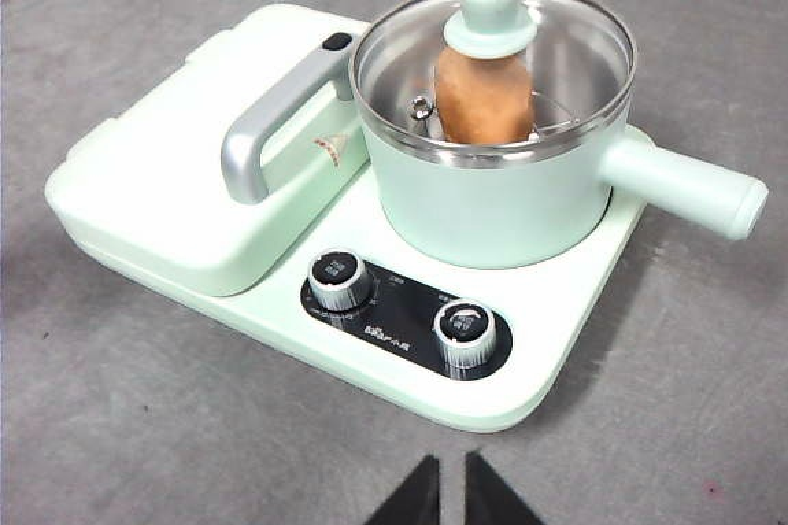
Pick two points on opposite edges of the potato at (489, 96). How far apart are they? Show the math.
Actual size ≈ 5.4 cm
Opposite edges: (436, 96), (531, 96)
Size in the image = 531 - 436 = 95 px
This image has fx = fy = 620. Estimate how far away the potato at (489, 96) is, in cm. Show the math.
Distance = focal length × actual size / size in the image = 620 × 5.4 / 95 = 35.2 cm
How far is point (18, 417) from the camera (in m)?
0.41
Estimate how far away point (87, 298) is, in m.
0.46
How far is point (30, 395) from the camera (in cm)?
41.6
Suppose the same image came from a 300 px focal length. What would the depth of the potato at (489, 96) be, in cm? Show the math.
Distance = focal length × actual size / size in the image = 300 × 5.4 / 95 = 17.1 cm
